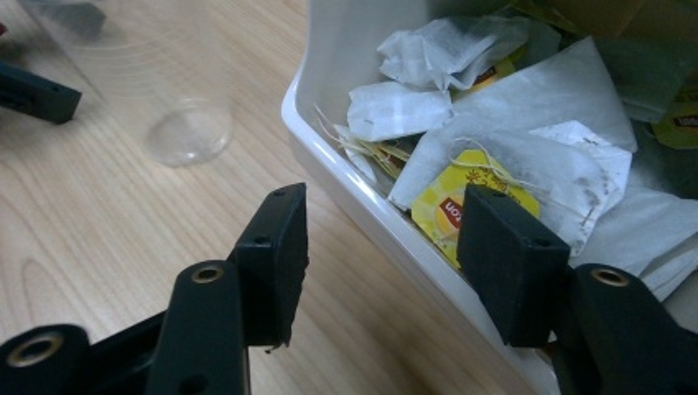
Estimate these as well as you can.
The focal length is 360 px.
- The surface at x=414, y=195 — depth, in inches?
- About 4.9in
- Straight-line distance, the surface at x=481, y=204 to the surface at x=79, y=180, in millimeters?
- About 197mm
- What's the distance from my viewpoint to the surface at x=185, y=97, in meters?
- About 0.154m
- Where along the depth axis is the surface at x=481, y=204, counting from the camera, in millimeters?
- About 87mm
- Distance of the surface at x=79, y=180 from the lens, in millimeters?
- About 184mm
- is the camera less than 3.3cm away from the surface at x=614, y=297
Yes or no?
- No
